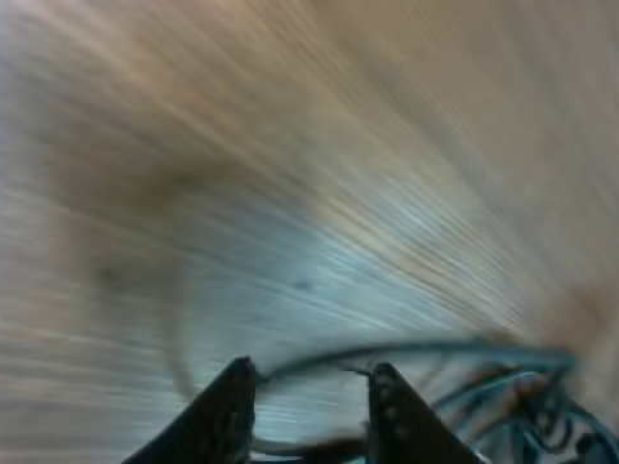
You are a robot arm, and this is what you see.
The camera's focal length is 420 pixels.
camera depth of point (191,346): 13.2 cm
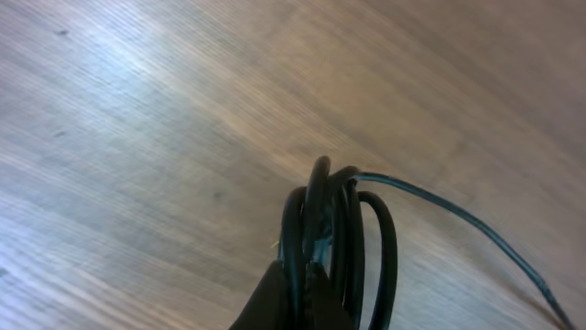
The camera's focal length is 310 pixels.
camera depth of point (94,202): 19.4 cm
